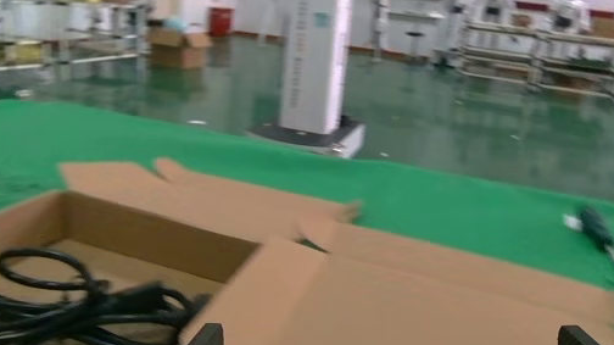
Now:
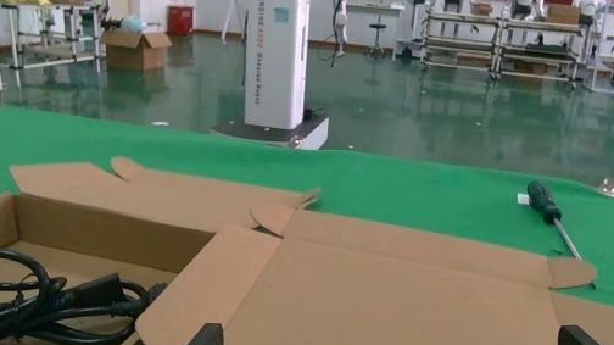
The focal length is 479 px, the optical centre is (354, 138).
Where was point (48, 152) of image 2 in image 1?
[93, 149]
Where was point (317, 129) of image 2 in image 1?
[351, 135]
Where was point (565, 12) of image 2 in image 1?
[609, 26]
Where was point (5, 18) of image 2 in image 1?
[57, 15]
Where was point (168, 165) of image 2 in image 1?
[210, 167]
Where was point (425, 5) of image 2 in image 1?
[464, 14]
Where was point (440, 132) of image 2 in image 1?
[474, 144]
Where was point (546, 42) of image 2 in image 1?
[588, 56]
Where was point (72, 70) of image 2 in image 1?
[116, 66]
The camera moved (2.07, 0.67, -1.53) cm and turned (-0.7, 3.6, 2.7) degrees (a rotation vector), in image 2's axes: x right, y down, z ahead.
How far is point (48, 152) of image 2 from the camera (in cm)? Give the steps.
Same point in image 1: (93, 149)
Lens distortion: small
With the camera's turn undone = (93, 149) rotated by (0.7, -3.6, -2.7) degrees = (53, 157)
Parallax in x = 53 - 48 = 5 px, too small to triangulate
Estimated depth ≈ 73.3 cm
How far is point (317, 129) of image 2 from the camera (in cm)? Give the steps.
Same point in image 1: (351, 135)
Lens distortion: small
With the camera's turn undone = (351, 135) rotated by (0.7, -3.6, -2.7) degrees = (321, 130)
Parallax in x = 321 - 317 = 4 px, too small to triangulate
Estimated depth ≈ 279.6 cm
